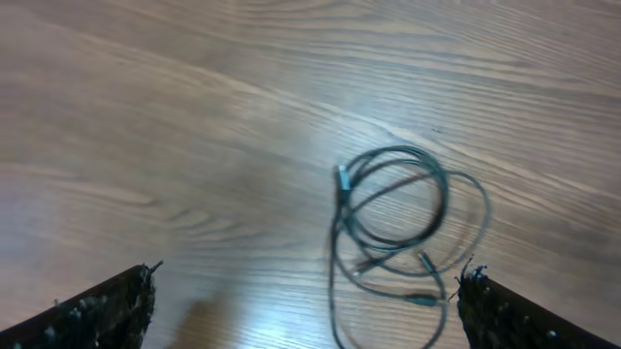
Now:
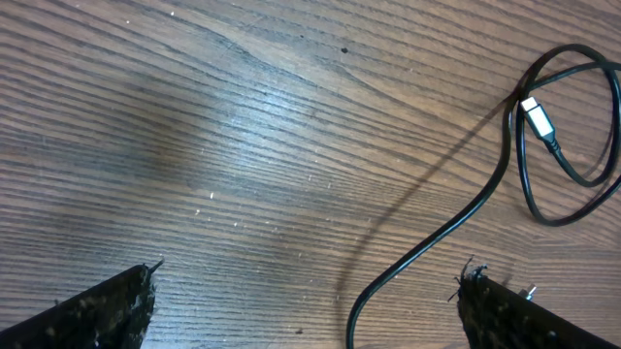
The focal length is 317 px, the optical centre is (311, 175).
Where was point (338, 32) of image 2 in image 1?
[434, 122]
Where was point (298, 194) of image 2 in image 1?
[409, 197]
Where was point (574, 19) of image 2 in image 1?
[596, 105]
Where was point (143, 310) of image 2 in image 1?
on the gripper
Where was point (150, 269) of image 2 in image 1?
on the gripper
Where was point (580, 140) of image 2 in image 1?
[605, 181]
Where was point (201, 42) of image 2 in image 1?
[373, 129]
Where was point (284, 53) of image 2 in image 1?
[407, 133]
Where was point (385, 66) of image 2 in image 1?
[458, 137]
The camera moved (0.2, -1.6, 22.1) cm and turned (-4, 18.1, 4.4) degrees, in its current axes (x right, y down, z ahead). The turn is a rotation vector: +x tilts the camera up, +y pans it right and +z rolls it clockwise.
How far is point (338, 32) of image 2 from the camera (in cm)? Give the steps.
In image 1: (434, 122)
Lens distortion: small
Corrected for the turn = (434, 122) rotated by (4, -18.1, -4.4) degrees = (324, 98)
Shift in y = 98 - 32 = 66 px
Pixels from centre = 98 - 175 = -77 px
Depth = (focal length * move down - pixels from centre * move ahead) / shift = (317 * (-1.6) - (-77) * 22.1) / 66 = (-507.2 - (-1701.7)) / 66 = 1194.5 / 66 = 18.1 cm
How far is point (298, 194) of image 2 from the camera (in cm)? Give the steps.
In image 1: (409, 197)
Lens distortion: small
Corrected for the turn = (409, 197) rotated by (4, -18.1, -4.4) degrees = (306, 171)
Shift in y = 171 - 194 = -23 px
Pixels from centre = 171 - 175 = -4 px
Depth = (focal length * move down - pixels from centre * move ahead) / shift = (317 * (-1.6) - (-4) * 22.1) / (-23) = (-507.2 - (-88.4)) / (-23) = -418.8 / (-23) = 18.2 cm
